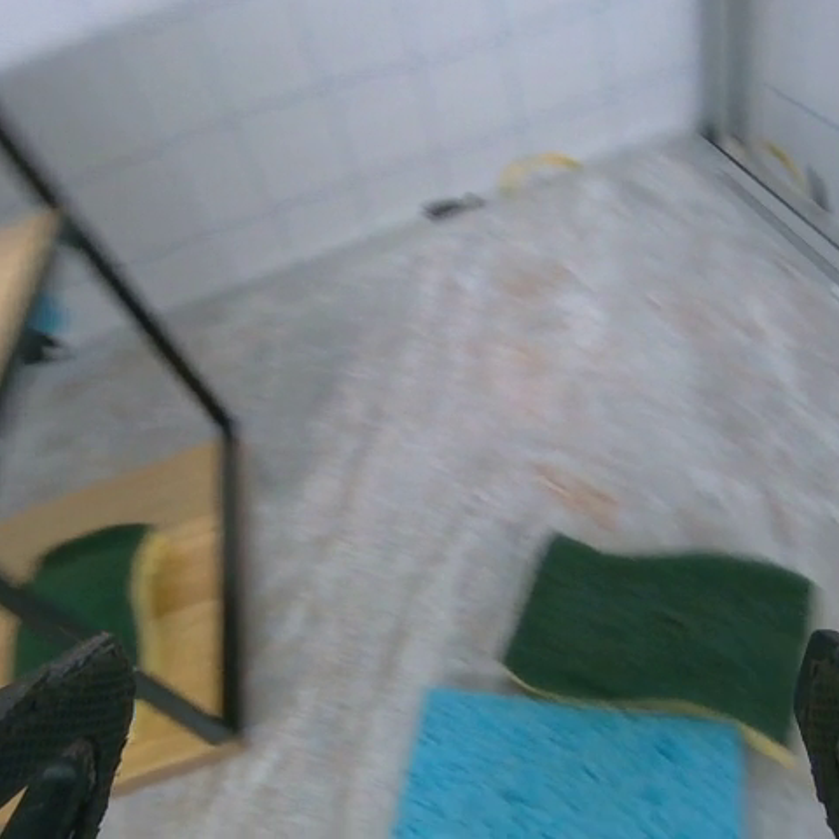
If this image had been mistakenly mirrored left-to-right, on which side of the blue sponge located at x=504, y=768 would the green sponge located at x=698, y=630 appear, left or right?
left

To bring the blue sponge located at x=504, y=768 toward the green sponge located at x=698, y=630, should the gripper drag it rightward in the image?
yes

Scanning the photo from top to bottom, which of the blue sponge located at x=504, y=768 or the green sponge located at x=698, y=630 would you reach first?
the green sponge

